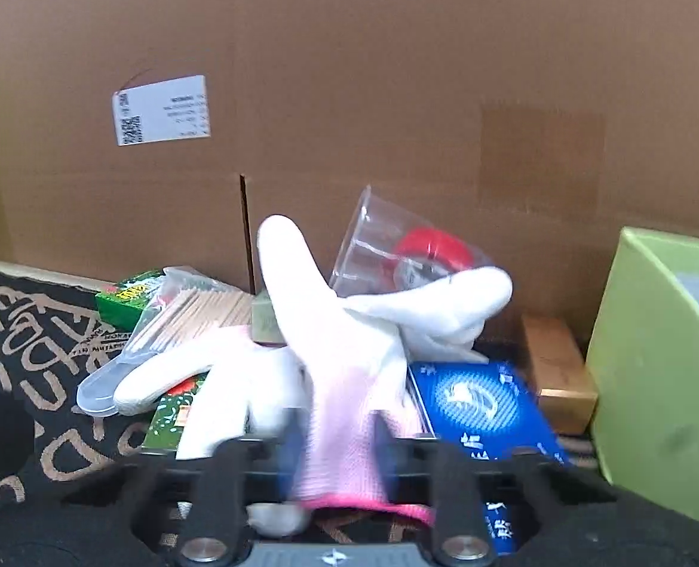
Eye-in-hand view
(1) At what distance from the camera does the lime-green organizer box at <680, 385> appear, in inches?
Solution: I'd estimate 4.6 inches.
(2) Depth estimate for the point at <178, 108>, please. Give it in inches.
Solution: Around 9.8 inches.
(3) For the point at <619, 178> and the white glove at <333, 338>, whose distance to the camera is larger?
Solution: The point at <619, 178> is further away.
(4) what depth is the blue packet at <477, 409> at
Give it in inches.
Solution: Around 7.1 inches.
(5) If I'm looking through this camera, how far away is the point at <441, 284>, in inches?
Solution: Close to 7.8 inches.
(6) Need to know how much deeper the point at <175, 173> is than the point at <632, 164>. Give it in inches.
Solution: Something like 2.8 inches.
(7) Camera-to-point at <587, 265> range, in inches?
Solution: Its depth is about 9.1 inches.
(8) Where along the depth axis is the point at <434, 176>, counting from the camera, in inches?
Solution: Depth: 9.2 inches.
